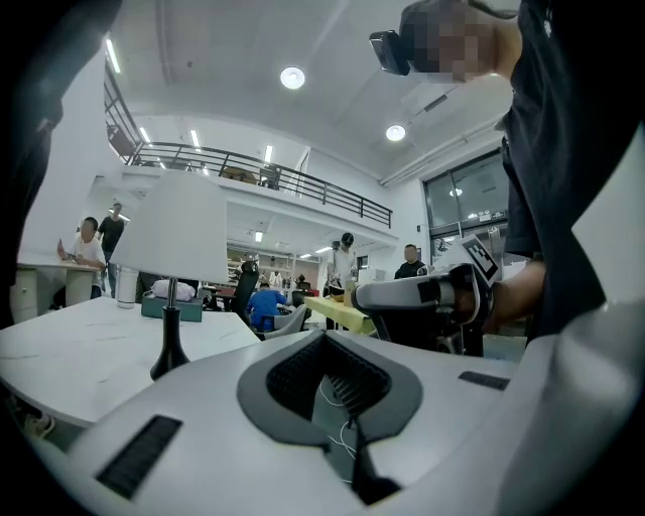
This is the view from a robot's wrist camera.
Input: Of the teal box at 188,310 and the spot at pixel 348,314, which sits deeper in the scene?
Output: the spot at pixel 348,314
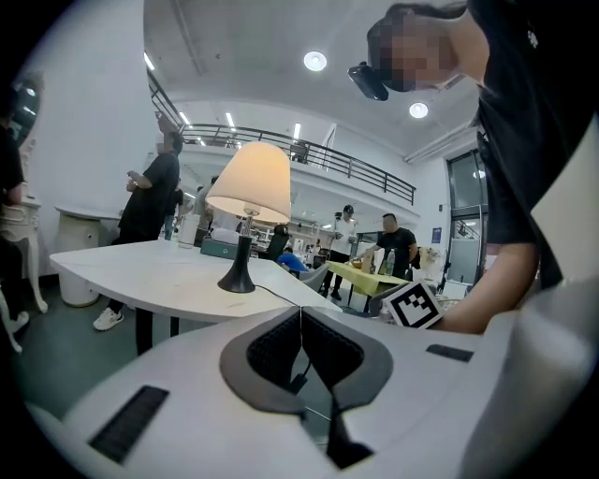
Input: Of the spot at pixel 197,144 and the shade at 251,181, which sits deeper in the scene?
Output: the spot at pixel 197,144
